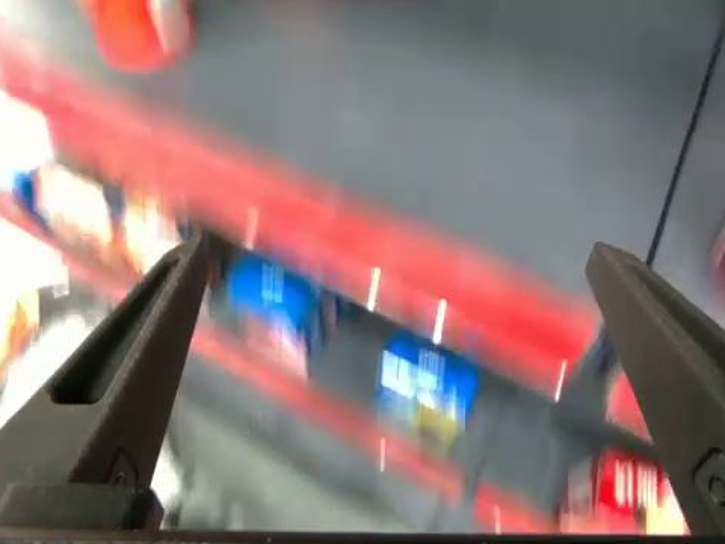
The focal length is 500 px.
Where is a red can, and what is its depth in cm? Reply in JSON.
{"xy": [133, 30], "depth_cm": 29.5}
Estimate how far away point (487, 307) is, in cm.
23.5
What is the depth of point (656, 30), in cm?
30.5
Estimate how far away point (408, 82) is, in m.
0.286
